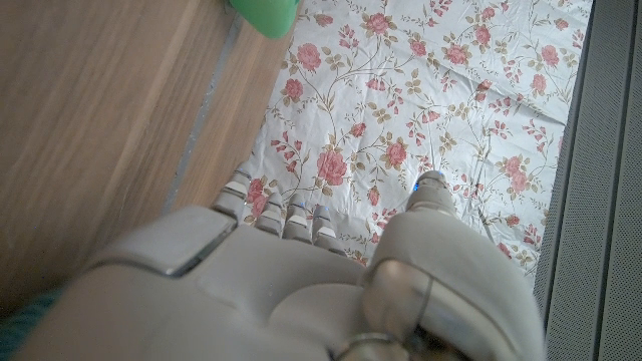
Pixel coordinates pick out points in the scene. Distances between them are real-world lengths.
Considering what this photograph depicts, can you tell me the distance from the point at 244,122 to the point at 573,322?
5.211 feet

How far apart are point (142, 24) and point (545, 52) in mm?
995

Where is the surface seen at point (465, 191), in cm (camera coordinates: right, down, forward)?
(39.6, 0.8, 62.6)

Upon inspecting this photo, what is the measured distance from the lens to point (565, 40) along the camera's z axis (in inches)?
27.13

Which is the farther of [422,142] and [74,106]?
[422,142]

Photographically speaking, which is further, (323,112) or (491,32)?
(491,32)

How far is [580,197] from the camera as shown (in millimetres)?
1162

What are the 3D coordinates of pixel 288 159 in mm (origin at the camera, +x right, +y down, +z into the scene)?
(-93, -65, 561)

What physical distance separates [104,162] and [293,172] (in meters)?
0.408

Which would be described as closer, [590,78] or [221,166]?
[221,166]

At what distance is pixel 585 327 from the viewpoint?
99.2cm

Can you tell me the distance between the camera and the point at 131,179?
7.58 inches

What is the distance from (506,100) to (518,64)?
11.2 cm

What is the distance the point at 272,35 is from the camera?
26.0cm

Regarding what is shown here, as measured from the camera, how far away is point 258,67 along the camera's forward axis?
16.03 inches

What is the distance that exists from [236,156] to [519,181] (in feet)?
2.538

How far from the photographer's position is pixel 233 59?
0.306 metres

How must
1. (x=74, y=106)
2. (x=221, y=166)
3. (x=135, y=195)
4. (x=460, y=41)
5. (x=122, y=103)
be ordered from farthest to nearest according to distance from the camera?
(x=460, y=41), (x=221, y=166), (x=135, y=195), (x=122, y=103), (x=74, y=106)

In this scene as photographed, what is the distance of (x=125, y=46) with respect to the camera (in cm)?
15.1

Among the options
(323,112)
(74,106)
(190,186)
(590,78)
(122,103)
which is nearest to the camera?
(74,106)

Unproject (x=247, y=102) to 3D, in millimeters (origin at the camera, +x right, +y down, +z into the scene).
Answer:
(-141, -143, 405)

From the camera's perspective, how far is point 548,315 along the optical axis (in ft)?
3.668

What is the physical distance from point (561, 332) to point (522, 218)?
2.834 ft
